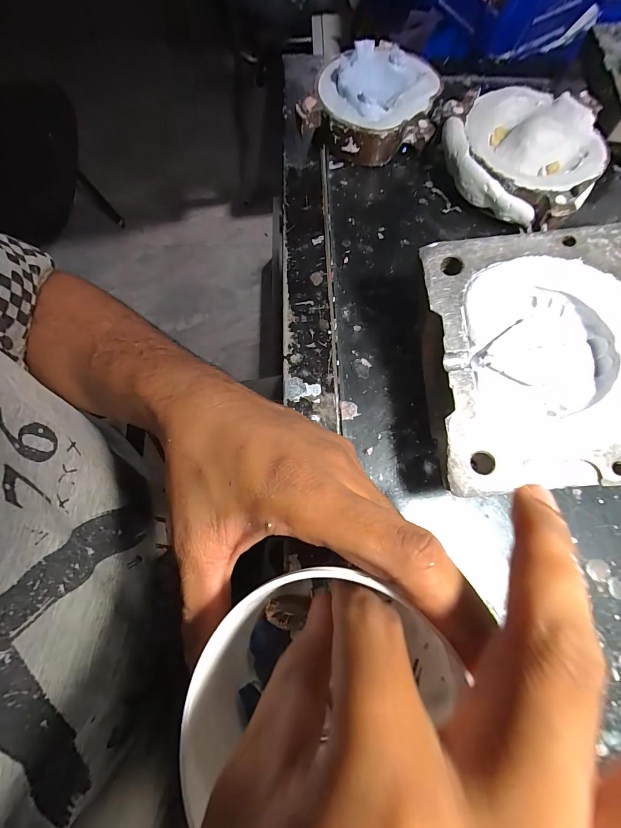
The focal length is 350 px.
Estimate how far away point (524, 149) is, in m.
0.23
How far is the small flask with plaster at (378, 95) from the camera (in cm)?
26.3
